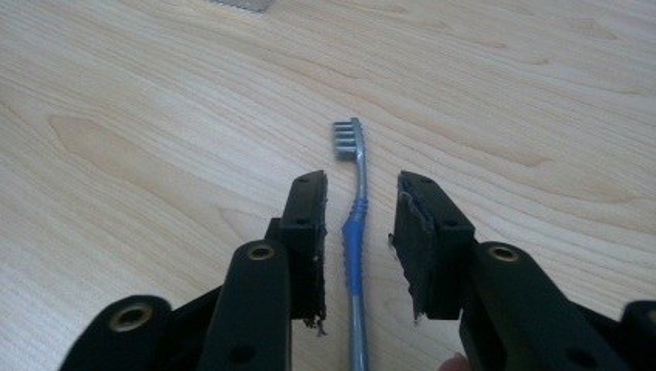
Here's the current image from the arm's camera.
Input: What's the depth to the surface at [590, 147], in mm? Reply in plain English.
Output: The camera sees the surface at [590, 147] at a depth of 215 mm.
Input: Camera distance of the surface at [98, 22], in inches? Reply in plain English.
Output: The range from the camera to the surface at [98, 22] is 9.8 in.
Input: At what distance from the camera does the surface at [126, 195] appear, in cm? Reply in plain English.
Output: The surface at [126, 195] is at a depth of 17.9 cm.
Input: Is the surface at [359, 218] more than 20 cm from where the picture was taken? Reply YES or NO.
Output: NO
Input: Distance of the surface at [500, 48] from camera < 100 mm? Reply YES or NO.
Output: NO
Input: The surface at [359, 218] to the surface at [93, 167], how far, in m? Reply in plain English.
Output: The 3D distance between the surface at [359, 218] and the surface at [93, 167] comes to 0.150 m.
